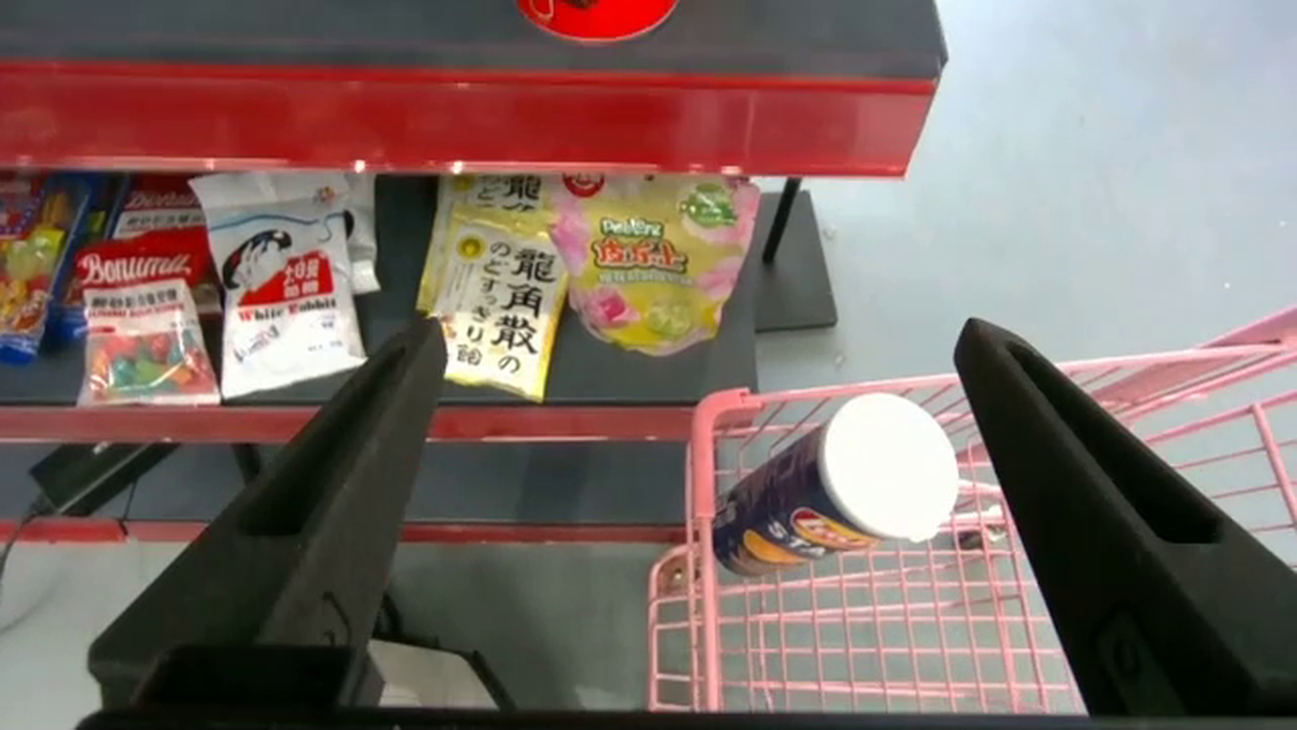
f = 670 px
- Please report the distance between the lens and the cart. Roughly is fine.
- Around 102cm.
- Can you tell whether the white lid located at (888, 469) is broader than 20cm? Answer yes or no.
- No.
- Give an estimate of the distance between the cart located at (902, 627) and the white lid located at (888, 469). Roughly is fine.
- Around 85cm.
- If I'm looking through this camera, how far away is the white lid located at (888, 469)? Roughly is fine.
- Around 30cm.
